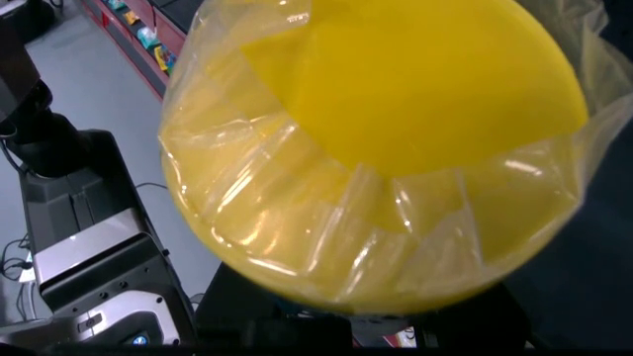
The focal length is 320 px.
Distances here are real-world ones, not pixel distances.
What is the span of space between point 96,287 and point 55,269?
56mm

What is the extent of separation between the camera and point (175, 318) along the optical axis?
0.397 meters

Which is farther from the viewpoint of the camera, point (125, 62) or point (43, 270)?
point (125, 62)

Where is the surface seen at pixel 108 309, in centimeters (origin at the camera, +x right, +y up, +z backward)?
(-25.5, -16.1, -39.9)

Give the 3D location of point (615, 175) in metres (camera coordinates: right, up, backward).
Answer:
(0.247, 0.002, -0.266)

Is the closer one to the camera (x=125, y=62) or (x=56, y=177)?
(x=56, y=177)

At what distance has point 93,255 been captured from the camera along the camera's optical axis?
0.432m

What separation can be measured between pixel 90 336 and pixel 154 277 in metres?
0.090

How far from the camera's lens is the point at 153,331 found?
39.6 cm

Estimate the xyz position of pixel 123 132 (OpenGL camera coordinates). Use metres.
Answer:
(-0.978, 0.236, -1.652)

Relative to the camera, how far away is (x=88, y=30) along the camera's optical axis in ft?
6.678

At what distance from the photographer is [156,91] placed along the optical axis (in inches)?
67.16

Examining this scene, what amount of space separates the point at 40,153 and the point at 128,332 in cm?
28.0

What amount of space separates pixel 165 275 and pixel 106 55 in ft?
6.575

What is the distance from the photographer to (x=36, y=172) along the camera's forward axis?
481 millimetres

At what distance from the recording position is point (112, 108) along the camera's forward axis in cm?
172.8

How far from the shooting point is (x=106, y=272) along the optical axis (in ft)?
1.406

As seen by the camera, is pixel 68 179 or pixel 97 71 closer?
pixel 68 179

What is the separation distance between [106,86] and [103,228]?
1.702 meters

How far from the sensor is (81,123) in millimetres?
1678

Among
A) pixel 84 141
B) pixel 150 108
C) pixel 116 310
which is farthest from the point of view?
pixel 150 108

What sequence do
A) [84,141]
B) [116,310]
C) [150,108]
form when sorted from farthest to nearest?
[150,108] > [84,141] > [116,310]
